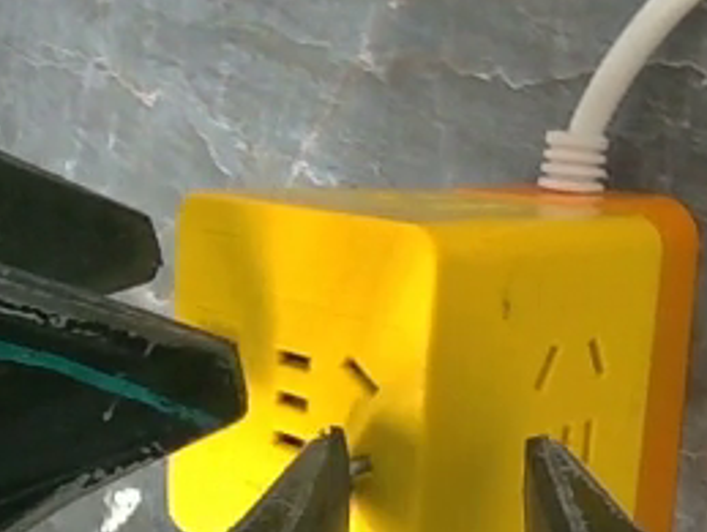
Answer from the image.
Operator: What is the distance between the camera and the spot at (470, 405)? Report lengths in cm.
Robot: 14.9 cm.
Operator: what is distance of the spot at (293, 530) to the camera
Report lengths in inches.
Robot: 4.3 in.
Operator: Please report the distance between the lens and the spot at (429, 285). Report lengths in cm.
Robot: 14.2 cm.
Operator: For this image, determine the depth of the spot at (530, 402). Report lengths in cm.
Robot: 16.0 cm.
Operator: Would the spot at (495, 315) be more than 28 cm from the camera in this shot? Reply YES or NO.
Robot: NO.
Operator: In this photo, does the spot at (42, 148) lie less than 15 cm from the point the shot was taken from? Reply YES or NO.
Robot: NO.
